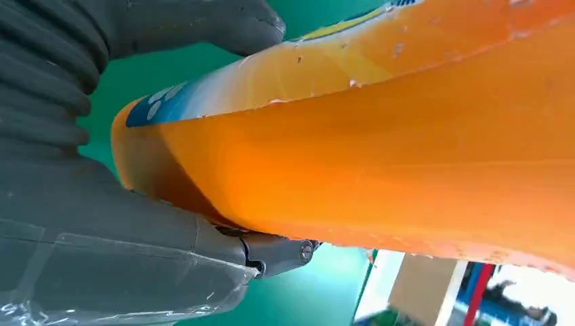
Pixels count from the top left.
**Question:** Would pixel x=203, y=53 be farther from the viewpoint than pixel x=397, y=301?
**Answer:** no

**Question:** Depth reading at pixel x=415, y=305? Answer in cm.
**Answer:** Maybe 72 cm.

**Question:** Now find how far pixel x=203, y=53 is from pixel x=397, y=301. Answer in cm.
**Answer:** 77 cm or so.

